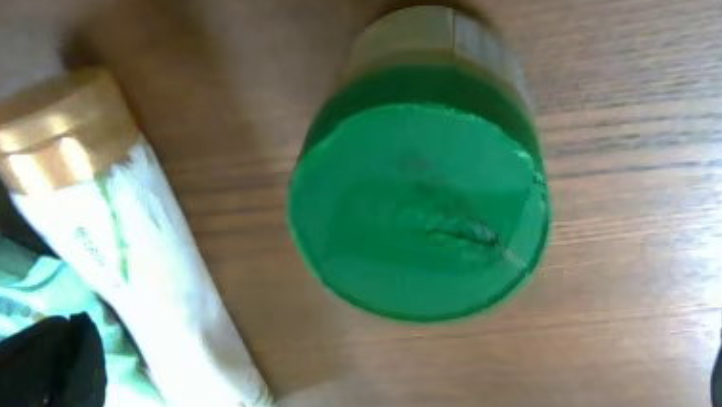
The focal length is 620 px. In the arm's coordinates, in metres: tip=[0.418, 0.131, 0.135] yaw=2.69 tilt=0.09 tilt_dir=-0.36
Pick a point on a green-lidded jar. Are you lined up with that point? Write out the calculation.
Green-lidded jar: pixel (421, 188)
Where the gripper would land: (412, 171)
Error right in the image: about 0.002 m
Error up in the image: about -0.004 m
Image right, in the arm's axes = (cos(yaw), sin(yaw)) = (cos(2.69), sin(2.69)) = (-0.900, 0.436)
Image up, in the arm's axes = (-sin(yaw), cos(yaw)) = (-0.436, -0.900)
Move = error right * image right + error up * image up = 0.002 * (-0.900, 0.436) + (-0.004) * (-0.436, -0.900) = (0.000, 0.004) m
Target = tip + move = (0.418, 0.131) + (0.000, 0.004) = (0.418, 0.135) m
Length of the move = sqrt(0.000^2 + 0.004^2) = 0.004 m
Lined up (within 0.02 m)? 0.004 < 0.02, so yes
